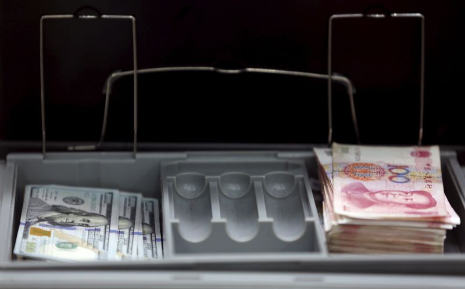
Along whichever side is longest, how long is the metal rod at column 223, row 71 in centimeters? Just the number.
19.5
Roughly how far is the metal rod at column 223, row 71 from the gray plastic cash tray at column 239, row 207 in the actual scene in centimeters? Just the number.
11.1
